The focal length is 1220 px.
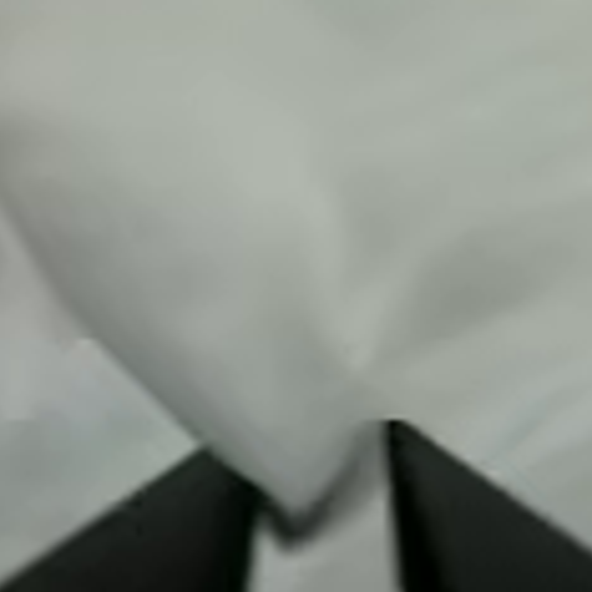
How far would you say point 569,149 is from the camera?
213 mm

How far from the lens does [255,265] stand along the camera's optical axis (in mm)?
204

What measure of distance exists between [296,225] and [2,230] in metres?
0.048

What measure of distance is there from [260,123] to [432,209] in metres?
0.039

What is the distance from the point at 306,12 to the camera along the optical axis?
180 millimetres

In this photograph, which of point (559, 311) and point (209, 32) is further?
point (559, 311)

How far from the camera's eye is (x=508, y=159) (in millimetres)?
210

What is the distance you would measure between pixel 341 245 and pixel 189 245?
2.7cm

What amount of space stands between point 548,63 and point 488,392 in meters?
0.071

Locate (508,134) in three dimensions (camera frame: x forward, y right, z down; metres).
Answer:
(0.206, 0.036, -0.028)

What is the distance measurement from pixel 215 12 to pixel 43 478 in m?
0.088

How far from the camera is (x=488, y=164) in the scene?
209mm

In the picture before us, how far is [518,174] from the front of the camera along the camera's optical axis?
0.698 ft

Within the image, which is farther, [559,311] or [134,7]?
[559,311]

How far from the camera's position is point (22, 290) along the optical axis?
0.191 m

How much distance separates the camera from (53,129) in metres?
0.176

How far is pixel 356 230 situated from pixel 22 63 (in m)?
0.065

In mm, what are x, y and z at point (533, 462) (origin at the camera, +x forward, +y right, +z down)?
(259, 51, 36)

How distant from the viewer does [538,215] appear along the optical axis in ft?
0.720

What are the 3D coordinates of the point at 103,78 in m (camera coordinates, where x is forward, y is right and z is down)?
(0.175, -0.027, -0.031)
